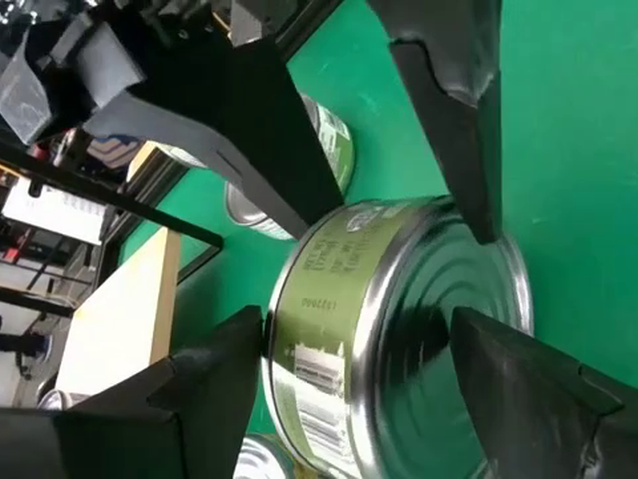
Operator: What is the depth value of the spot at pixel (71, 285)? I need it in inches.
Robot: 143.5 in
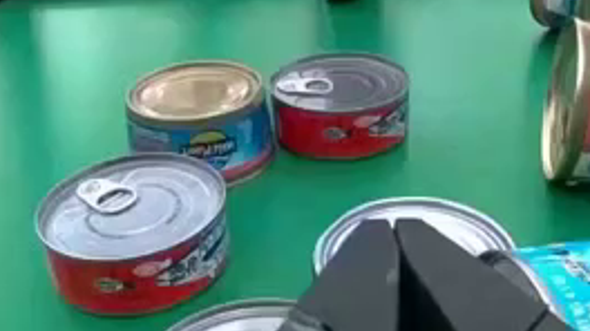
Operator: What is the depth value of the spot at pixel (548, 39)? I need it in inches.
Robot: 21.7 in
